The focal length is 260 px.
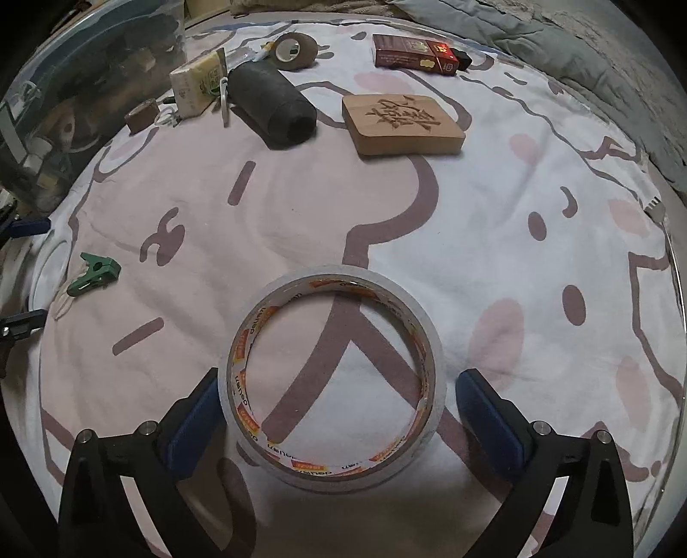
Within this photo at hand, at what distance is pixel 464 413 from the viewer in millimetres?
92

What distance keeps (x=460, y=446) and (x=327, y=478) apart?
54 millimetres

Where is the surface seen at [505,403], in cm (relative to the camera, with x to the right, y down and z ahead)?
(5.6, 3.8, 7.6)

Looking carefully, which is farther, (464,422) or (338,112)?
(338,112)

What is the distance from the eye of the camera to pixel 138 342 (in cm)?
10.2

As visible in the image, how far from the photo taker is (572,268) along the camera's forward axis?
115 mm

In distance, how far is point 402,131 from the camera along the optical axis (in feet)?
0.45

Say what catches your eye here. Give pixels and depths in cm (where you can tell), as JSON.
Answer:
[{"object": "clear tape roll", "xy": [436, 344]}, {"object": "bed sheet", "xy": [494, 206], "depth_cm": 13.1}]

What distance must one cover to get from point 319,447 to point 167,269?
4.45 inches

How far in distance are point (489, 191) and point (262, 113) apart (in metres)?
0.15

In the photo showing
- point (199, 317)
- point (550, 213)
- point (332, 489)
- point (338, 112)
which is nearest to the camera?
point (332, 489)

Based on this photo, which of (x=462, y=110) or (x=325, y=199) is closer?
(x=325, y=199)

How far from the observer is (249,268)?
0.12m

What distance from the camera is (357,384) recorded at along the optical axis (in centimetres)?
9.8

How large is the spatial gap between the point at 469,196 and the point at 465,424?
4.70 inches

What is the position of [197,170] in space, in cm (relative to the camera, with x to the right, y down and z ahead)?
(-9.9, -8.3, 14.2)

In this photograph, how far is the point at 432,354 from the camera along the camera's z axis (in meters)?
0.09

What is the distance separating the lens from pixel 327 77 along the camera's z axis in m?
0.19
